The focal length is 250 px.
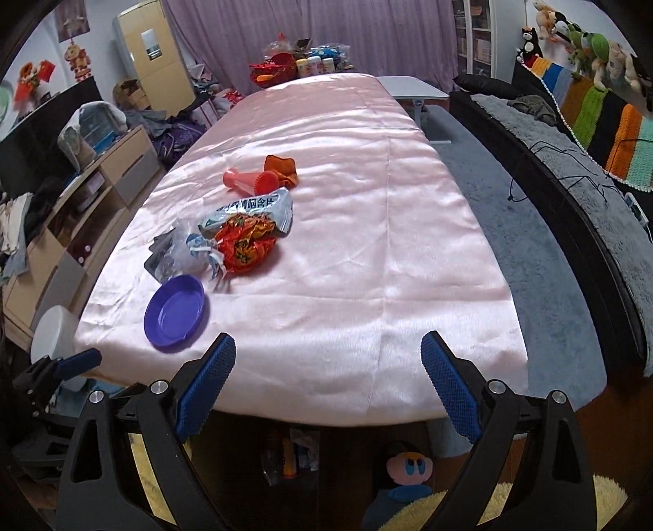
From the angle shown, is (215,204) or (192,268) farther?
(215,204)

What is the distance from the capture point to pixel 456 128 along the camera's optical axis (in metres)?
1.163

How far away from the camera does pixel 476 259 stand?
0.189 m

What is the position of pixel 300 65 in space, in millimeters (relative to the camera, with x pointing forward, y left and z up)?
(819, 108, 874)

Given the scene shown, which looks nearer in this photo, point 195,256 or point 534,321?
point 195,256

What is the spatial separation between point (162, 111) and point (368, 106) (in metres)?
1.920

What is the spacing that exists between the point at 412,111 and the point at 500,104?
54.5 cm

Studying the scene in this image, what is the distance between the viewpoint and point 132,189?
3.995 ft

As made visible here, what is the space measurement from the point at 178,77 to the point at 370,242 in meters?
2.418

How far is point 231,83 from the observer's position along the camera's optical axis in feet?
6.035

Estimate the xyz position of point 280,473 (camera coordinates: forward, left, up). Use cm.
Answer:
(37.8, 9.0, -41.2)

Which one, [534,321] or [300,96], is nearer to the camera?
[534,321]

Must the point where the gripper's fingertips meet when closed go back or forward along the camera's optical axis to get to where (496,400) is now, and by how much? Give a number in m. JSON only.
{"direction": "back", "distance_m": 0.072}

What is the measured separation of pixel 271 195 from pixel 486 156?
1.169m

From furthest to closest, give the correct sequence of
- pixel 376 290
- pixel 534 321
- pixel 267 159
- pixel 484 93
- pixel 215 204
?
pixel 484 93 > pixel 534 321 > pixel 215 204 > pixel 267 159 > pixel 376 290

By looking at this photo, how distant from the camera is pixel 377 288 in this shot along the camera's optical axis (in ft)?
0.624

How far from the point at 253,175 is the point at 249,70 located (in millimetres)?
2381

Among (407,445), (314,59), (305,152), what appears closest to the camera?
(305,152)

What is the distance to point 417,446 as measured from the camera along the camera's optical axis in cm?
38.9

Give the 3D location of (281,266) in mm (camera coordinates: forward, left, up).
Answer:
(224, 40, 2)

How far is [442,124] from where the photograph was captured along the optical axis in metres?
1.213

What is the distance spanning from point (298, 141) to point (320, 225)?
216mm

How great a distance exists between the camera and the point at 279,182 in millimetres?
291

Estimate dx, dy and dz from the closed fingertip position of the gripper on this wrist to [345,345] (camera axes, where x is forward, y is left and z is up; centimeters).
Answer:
(3.7, -1.3, -1.6)

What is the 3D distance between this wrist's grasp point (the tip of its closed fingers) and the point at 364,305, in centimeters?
6.1

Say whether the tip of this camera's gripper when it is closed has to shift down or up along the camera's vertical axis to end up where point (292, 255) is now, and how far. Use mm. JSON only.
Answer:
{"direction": "up", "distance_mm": 49}

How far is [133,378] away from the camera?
0.597 feet
